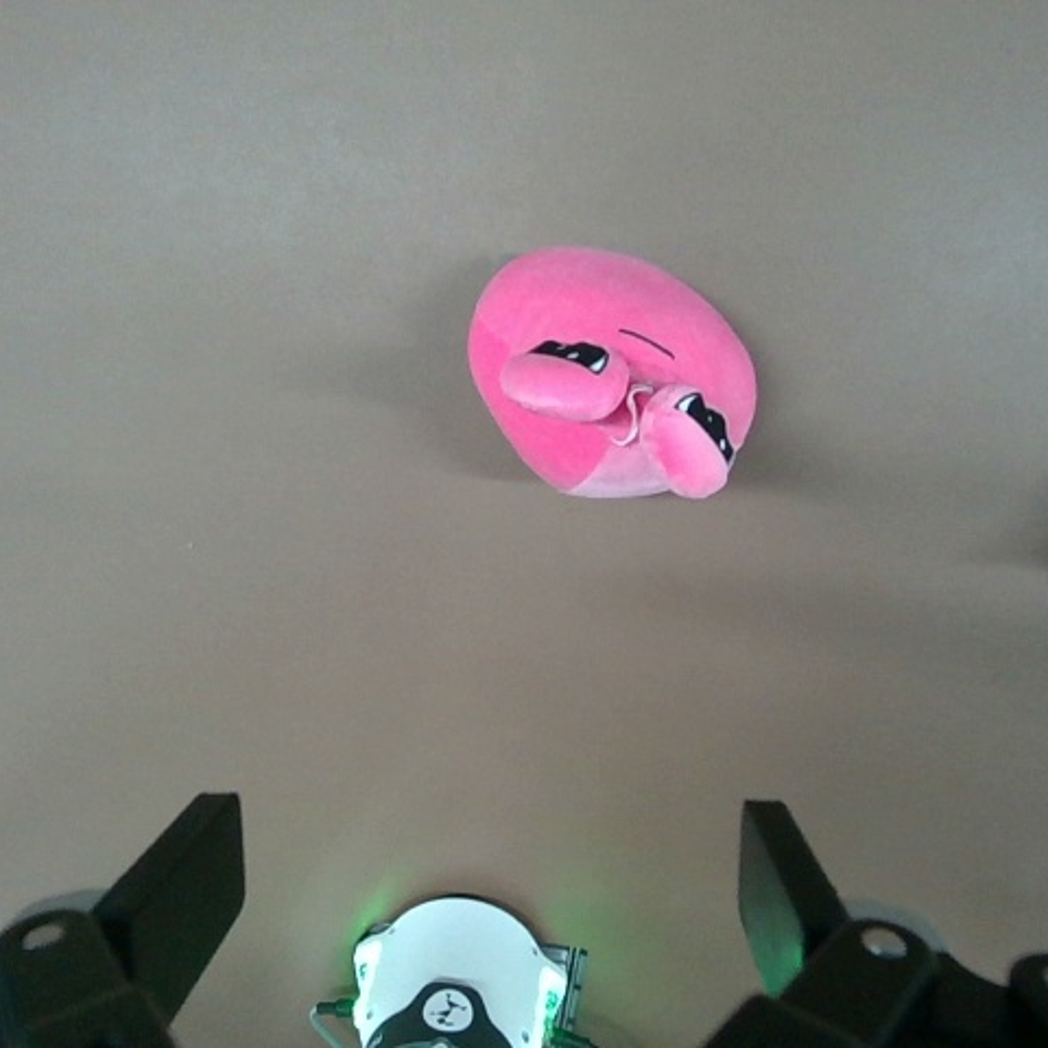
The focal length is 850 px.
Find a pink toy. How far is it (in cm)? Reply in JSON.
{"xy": [618, 383], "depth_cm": 41.3}
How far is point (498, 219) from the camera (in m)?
0.573
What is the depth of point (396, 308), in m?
0.592
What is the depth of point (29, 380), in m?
0.620
